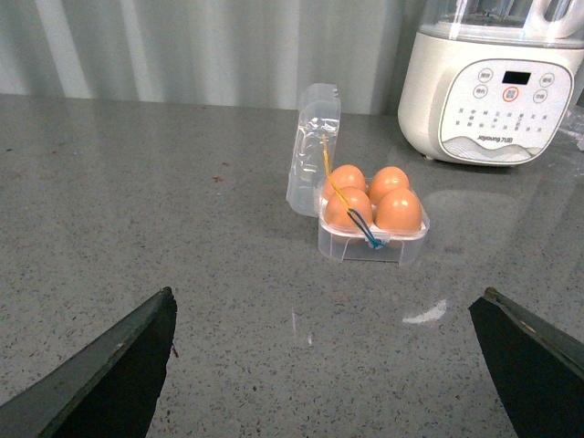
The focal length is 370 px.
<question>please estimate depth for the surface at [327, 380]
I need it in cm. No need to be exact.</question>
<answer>I'd say 23 cm.</answer>
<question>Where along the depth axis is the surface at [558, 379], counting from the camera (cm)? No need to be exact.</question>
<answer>Depth: 7 cm.</answer>
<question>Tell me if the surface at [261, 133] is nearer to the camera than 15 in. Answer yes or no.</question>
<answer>no</answer>
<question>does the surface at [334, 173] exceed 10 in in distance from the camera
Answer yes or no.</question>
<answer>yes</answer>
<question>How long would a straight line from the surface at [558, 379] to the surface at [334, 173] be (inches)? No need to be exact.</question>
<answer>Around 12 in, point to point.</answer>
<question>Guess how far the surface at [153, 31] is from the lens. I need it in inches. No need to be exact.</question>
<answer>The surface at [153, 31] sits about 27 in away.</answer>
